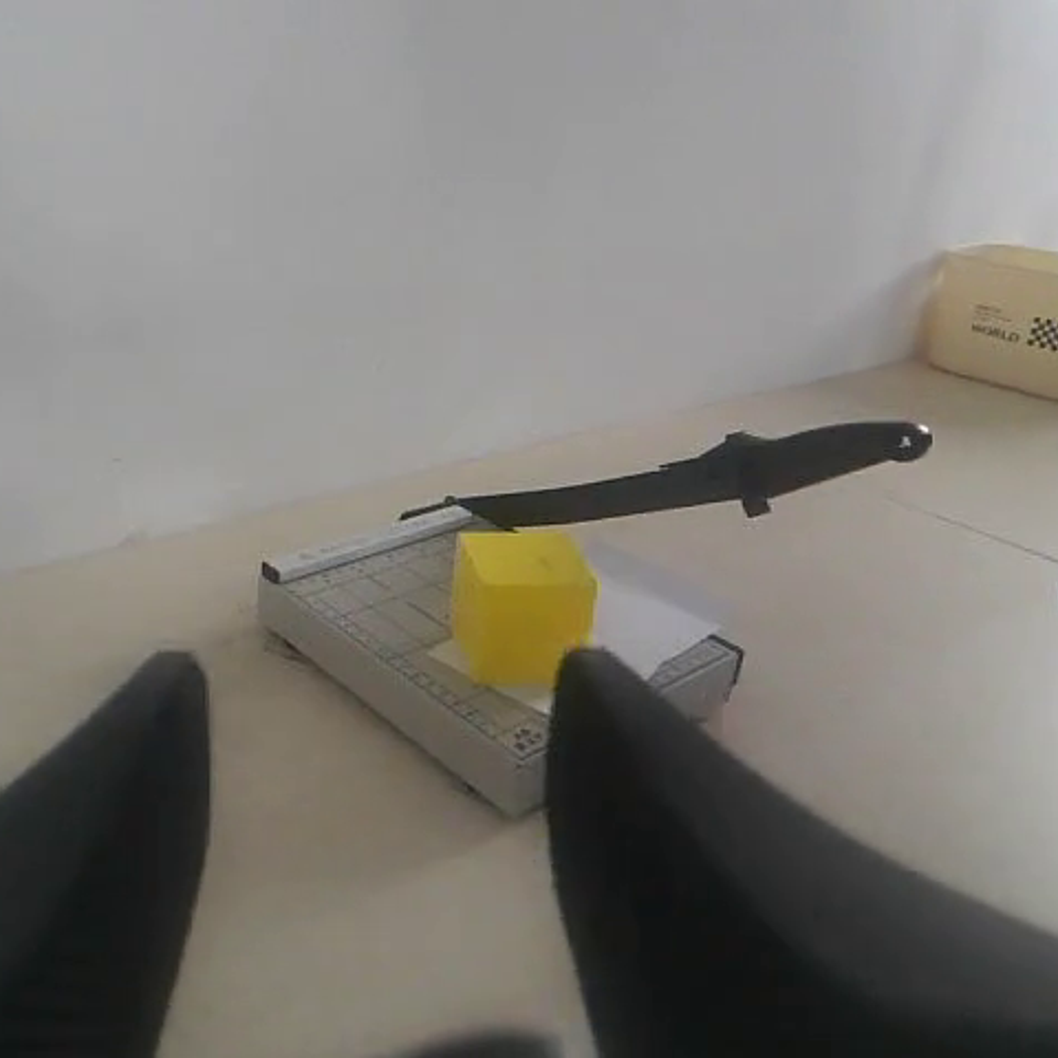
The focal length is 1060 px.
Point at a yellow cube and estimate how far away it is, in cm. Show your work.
Pixel: (525, 585)
Edge pixels: (524, 534), (524, 684)
Size in the image = 684 − 534 = 150 px
Real size ≈ 8.0 cm
Depth = focal length × real size ÷ size in the image = 1060 × 8.0 ÷ 150 = 56.5 cm
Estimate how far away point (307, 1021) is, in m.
0.407
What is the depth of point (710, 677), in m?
0.591
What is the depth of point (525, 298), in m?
0.909
